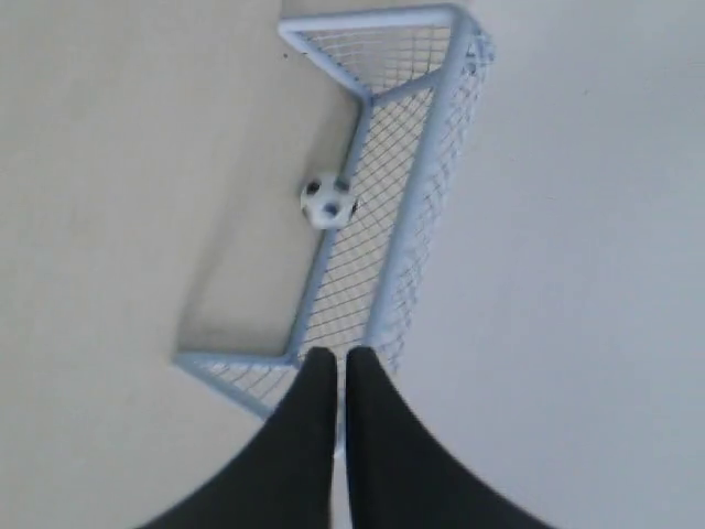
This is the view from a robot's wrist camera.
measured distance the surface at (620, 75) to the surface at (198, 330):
301 mm.
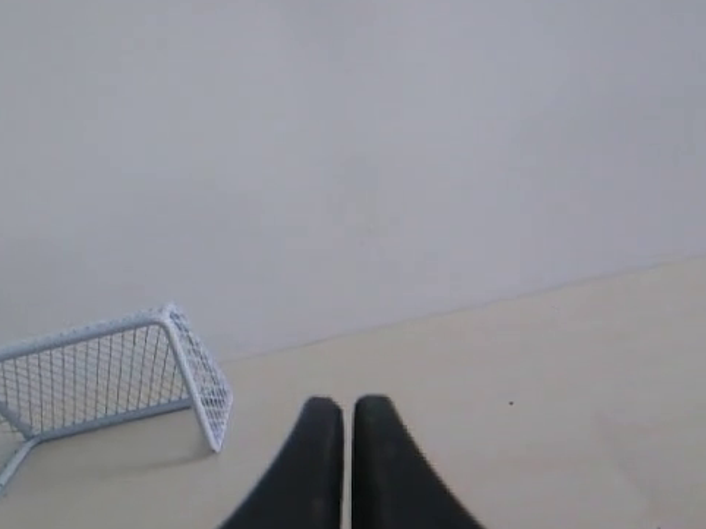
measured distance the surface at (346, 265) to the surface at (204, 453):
215 mm.
